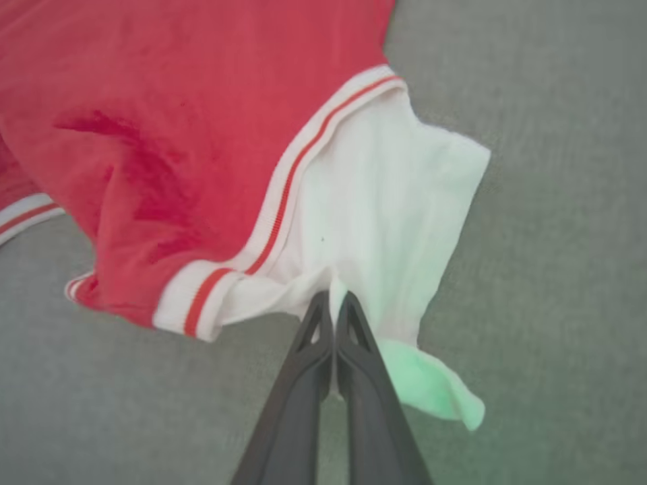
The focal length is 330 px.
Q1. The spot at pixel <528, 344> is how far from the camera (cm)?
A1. about 14.0 cm

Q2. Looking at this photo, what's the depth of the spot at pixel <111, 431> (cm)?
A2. about 15.7 cm

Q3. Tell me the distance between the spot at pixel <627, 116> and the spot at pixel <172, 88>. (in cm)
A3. about 24.2 cm

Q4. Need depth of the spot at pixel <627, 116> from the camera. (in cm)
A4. about 16.4 cm

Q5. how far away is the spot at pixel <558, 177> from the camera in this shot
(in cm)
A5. about 15.6 cm

